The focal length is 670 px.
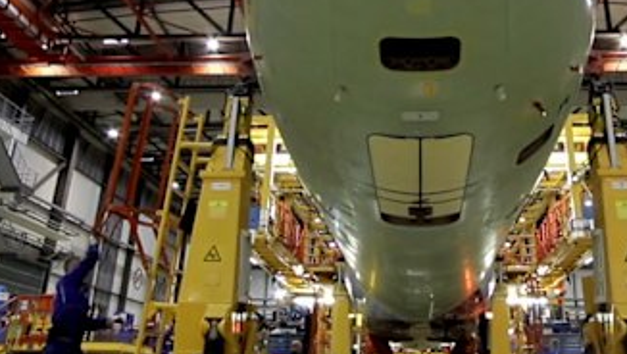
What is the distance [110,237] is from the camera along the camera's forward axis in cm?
3463

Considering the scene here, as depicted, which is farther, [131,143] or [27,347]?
[131,143]

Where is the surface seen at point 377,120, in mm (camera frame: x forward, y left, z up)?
(2840, -285, 249)

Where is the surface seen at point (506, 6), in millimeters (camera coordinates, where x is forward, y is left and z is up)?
(2260, -692, 607)

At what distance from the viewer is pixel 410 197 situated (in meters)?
3.58

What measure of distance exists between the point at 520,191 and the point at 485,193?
375mm

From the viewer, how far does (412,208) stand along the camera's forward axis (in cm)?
376

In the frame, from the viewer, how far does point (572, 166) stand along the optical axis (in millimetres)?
8360

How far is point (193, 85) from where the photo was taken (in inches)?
1084

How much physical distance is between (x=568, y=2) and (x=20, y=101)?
2968cm

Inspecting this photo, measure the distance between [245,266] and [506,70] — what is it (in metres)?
3.23

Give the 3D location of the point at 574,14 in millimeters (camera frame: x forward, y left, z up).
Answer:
(2437, -1017, 631)

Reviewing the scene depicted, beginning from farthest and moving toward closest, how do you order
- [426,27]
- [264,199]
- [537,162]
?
[264,199]
[537,162]
[426,27]

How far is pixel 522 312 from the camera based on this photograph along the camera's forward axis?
1288 cm

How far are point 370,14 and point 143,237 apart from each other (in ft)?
125

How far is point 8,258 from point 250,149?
85.7 feet

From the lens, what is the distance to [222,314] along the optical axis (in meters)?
4.93

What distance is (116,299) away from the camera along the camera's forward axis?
35.7 m

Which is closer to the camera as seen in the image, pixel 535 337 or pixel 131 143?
pixel 535 337

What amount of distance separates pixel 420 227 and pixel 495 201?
1.72 ft

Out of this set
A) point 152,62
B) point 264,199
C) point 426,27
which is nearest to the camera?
point 426,27

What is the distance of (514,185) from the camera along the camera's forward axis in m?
3.67

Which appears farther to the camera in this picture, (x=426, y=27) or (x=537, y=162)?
(x=537, y=162)
